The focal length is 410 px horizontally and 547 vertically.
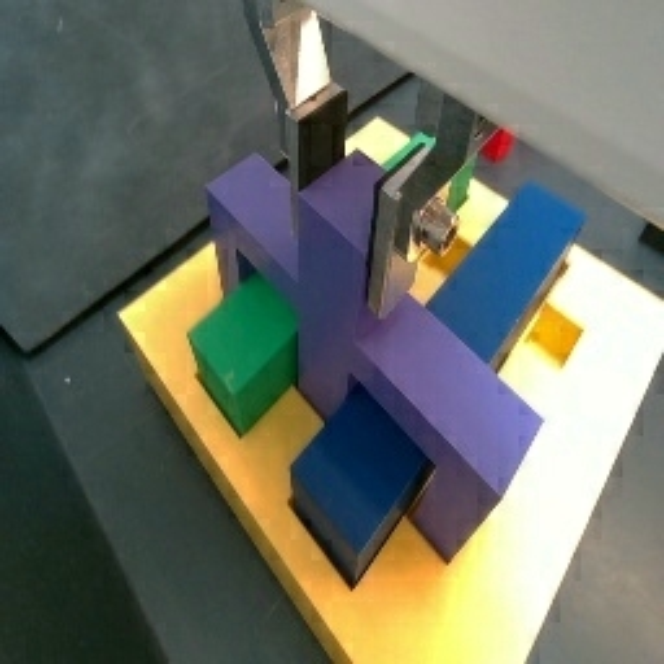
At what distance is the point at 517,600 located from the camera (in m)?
0.159

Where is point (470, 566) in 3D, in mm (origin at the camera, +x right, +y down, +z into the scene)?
(60, 71, 165)

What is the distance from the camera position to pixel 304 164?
0.445ft

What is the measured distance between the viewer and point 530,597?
6.27 inches

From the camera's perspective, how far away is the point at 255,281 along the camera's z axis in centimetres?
20.6

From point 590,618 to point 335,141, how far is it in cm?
21.6

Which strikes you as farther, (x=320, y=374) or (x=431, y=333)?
(x=320, y=374)

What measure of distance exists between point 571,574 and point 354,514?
146 mm

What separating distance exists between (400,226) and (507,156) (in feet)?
1.147

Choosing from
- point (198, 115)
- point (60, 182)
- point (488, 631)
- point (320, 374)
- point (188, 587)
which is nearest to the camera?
point (488, 631)

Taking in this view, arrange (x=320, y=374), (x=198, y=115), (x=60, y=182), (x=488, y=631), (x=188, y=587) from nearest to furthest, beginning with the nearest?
(x=488, y=631) < (x=320, y=374) < (x=188, y=587) < (x=60, y=182) < (x=198, y=115)

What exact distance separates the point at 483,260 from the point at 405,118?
0.270 m

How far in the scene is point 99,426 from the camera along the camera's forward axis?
260 mm

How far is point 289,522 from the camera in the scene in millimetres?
175

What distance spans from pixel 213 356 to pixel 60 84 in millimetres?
226

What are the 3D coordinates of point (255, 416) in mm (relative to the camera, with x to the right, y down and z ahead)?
(-33, 29, 195)

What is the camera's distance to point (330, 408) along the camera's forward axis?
196 millimetres

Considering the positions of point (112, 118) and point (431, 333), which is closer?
point (431, 333)

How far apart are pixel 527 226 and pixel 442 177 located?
143mm

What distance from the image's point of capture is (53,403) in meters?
0.269

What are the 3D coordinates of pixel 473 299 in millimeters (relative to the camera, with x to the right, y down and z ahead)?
(74, -13, 201)

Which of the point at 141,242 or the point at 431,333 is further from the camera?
the point at 141,242

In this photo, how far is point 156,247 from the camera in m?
0.324
